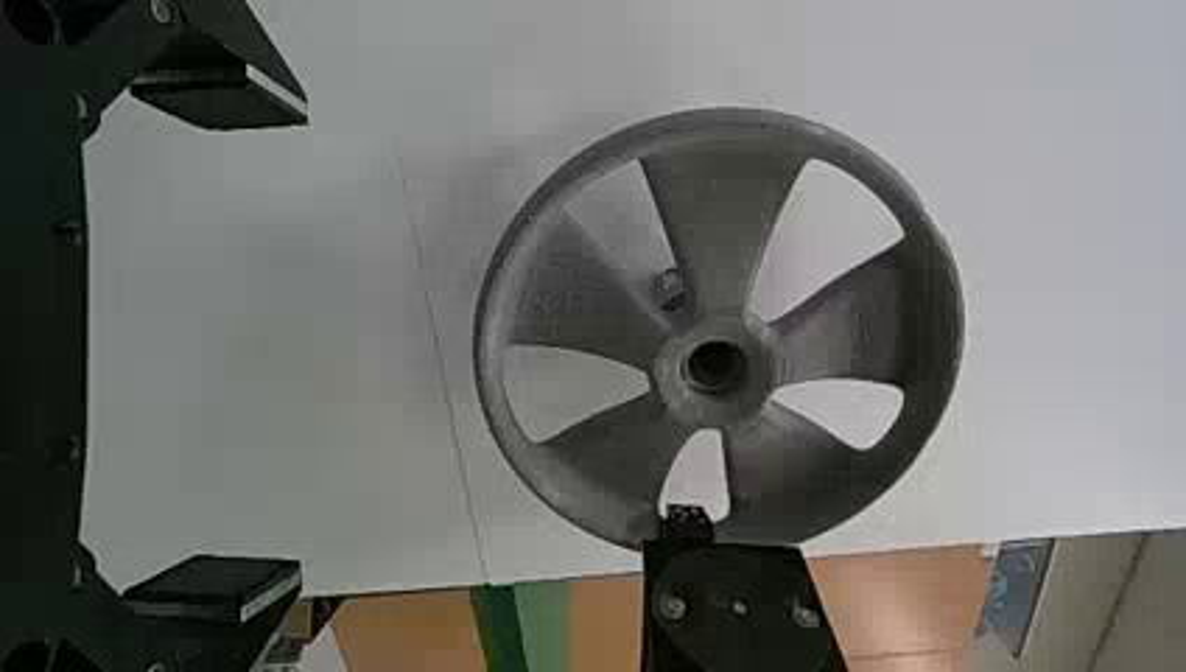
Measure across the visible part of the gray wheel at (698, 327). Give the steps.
True size: about 27.1 cm
Opposite edges: (478, 335), (961, 318)
Size in pixels = sqrt((961 - 478)^2 + (335 - 318)^2) = 483 px
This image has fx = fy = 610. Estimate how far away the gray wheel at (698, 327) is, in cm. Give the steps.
Depth = focal length * true size / size in pixels = 610 * 27.1 / 483 = 34.2 cm
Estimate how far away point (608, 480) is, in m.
0.41
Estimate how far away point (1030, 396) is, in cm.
52.2
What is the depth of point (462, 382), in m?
0.50
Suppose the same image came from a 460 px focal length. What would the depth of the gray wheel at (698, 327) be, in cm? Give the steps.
Depth = focal length * true size / size in pixels = 460 * 27.1 / 483 = 25.8 cm
